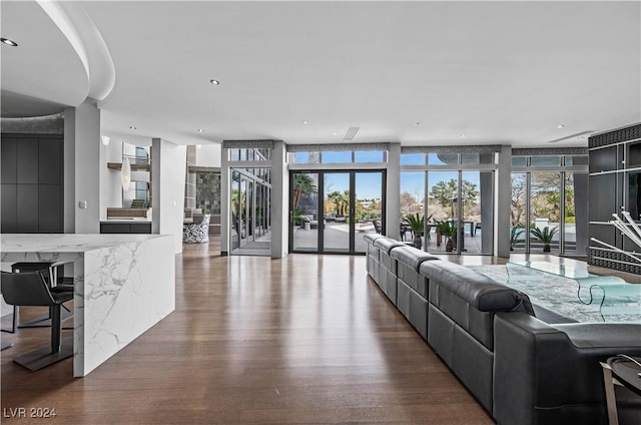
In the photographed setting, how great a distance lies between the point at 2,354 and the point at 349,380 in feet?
8.72

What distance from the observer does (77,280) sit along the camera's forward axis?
2.21 m

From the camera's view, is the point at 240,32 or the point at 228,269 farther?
the point at 228,269

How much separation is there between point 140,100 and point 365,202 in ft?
16.5

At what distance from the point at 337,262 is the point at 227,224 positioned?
109 inches

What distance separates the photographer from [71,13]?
108 inches

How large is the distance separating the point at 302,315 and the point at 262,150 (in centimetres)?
573

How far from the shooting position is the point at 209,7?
2.51 meters

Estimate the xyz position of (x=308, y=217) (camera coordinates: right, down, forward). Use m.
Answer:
(-0.28, 0.11, 8.10)

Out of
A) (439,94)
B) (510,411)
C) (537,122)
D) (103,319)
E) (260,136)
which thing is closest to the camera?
(510,411)

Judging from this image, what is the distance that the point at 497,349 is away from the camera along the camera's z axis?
1646mm

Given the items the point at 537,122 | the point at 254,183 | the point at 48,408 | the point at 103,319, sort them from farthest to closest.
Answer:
the point at 254,183
the point at 537,122
the point at 103,319
the point at 48,408

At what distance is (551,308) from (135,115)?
6.50m

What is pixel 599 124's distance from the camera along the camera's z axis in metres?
5.89

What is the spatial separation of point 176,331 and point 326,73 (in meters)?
3.07

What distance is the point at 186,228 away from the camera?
10.4m

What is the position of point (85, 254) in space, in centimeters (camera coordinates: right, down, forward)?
(-157, 28, 220)

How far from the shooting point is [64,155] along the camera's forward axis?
489cm

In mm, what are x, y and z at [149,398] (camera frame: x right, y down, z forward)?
(-1021, 1111, 1967)

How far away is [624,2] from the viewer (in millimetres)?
2410

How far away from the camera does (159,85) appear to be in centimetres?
414

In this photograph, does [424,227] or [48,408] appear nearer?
[48,408]
